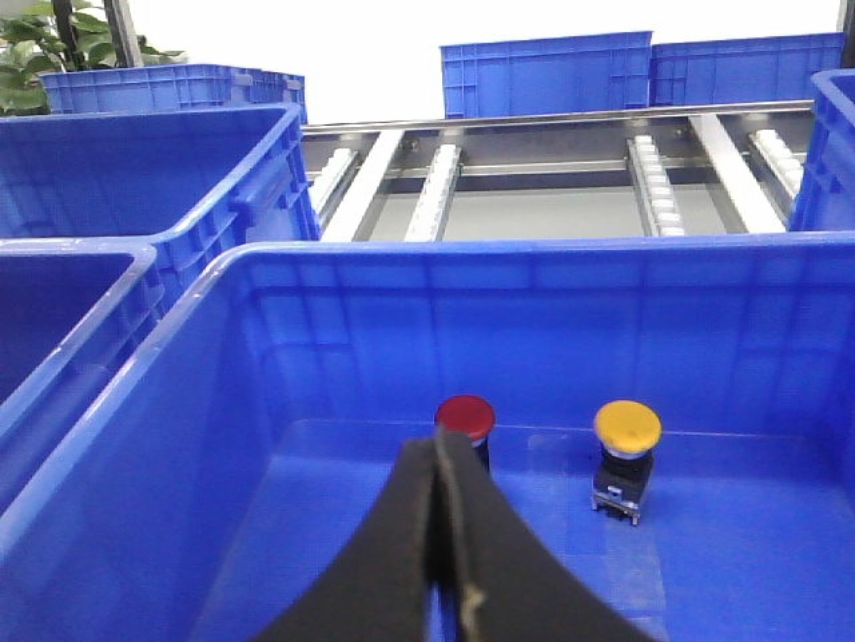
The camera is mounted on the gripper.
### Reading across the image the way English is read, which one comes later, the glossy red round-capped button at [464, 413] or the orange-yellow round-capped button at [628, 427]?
The orange-yellow round-capped button.

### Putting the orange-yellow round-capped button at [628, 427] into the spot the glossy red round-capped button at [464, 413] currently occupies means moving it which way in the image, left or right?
Left.

